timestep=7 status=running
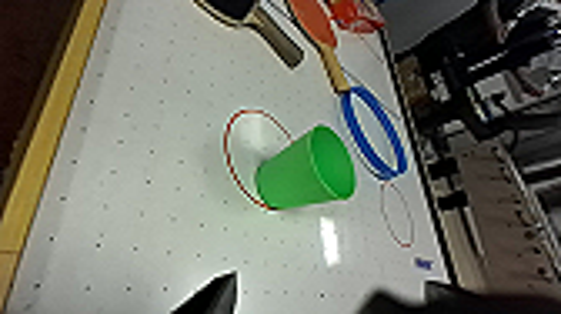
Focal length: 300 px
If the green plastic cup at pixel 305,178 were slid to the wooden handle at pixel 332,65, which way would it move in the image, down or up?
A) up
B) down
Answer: A
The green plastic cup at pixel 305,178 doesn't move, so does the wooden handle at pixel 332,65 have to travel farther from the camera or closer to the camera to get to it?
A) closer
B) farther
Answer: A
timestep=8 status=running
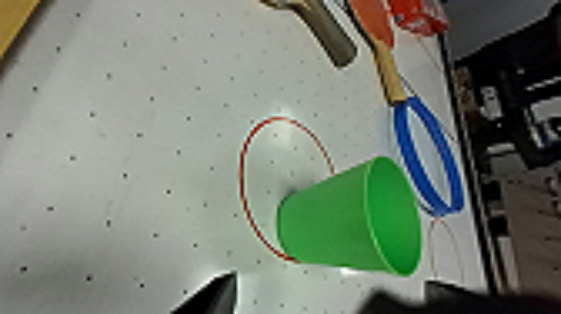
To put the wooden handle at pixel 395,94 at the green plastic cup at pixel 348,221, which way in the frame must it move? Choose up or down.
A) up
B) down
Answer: B
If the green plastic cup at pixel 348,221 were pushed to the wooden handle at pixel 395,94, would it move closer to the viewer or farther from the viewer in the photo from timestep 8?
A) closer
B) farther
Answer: B
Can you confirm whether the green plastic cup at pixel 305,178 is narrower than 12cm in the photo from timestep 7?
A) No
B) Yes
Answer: B
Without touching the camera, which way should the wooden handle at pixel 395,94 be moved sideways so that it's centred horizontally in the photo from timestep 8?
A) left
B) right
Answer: A
